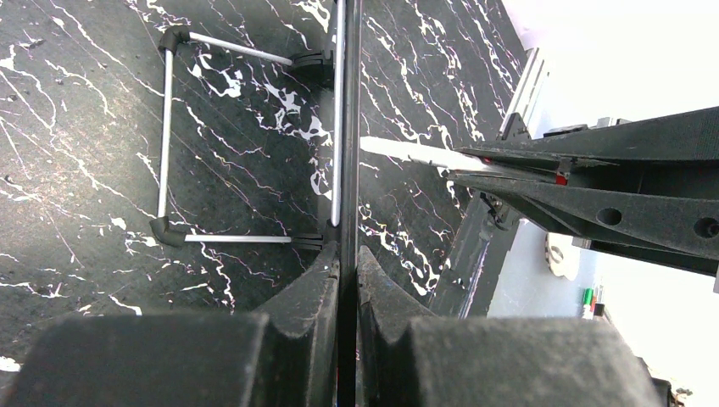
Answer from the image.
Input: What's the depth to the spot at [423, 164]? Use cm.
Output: 44.9 cm
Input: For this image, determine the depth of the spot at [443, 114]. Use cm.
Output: 48.7 cm
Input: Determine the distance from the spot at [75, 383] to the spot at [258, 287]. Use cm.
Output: 27.4 cm
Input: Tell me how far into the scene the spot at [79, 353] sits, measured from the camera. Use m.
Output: 0.031 m
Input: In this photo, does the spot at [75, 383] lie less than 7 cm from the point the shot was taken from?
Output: yes
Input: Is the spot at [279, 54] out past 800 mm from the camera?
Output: no
